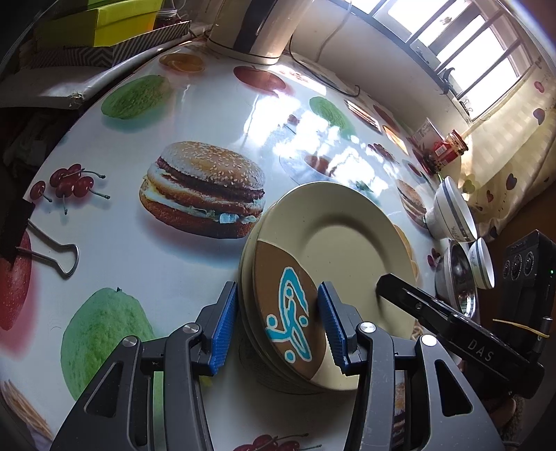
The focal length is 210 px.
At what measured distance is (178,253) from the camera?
12.3 centimetres

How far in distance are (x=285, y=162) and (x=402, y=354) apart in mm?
178

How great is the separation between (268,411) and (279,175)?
0.606 ft

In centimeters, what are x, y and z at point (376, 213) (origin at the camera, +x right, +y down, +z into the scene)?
(8.4, -1.7, 16.6)

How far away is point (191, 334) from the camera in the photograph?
7.2 centimetres

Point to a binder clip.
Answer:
(52, 253)

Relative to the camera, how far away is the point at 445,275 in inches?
8.11

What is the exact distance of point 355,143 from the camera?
0.278m

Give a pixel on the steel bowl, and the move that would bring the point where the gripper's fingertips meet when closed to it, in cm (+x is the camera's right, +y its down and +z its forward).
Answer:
(457, 278), offset (24.5, 2.6, 7.7)

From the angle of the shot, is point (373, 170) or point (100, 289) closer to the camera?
point (100, 289)

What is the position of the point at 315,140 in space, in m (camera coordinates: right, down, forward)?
(0.046, -0.110, 0.233)

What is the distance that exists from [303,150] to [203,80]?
0.508 ft

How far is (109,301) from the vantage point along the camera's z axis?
92 millimetres

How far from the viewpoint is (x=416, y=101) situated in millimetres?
488

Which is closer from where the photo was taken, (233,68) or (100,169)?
(100,169)

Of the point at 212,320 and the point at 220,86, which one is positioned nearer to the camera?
the point at 212,320

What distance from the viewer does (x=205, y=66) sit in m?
0.219

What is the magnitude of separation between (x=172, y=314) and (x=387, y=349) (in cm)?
11.0

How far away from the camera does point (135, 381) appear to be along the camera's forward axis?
0.046 meters
